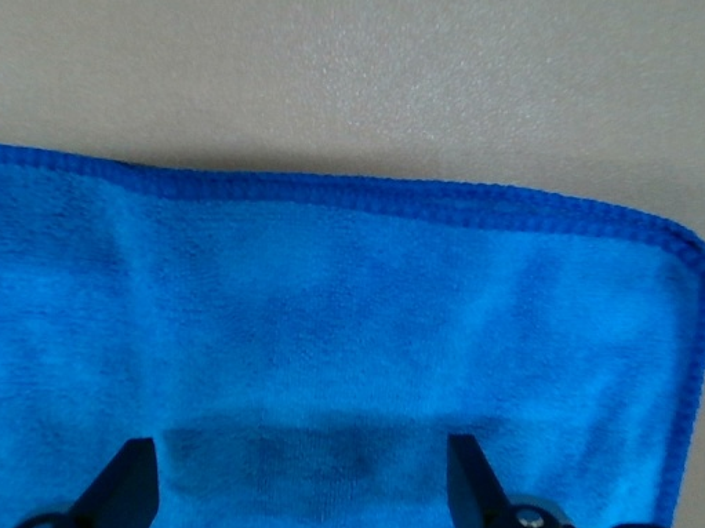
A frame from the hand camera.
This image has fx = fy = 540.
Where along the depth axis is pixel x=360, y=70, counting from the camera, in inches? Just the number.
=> 5.3
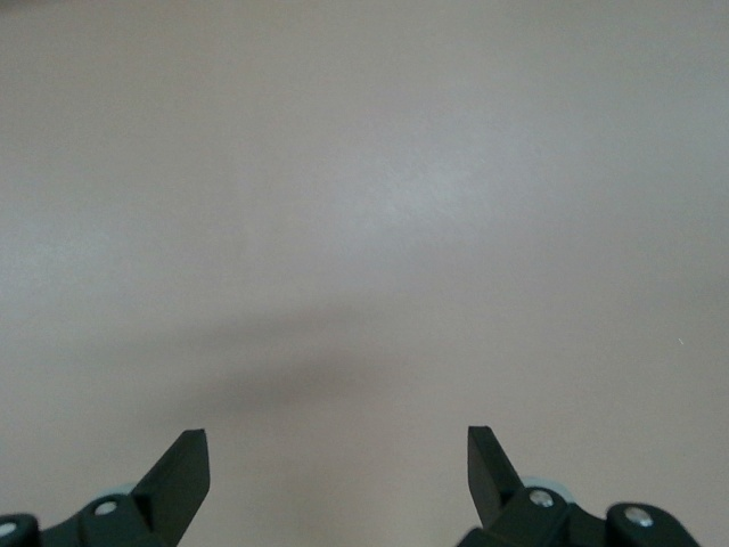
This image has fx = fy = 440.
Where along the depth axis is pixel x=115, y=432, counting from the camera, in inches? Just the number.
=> 23.3
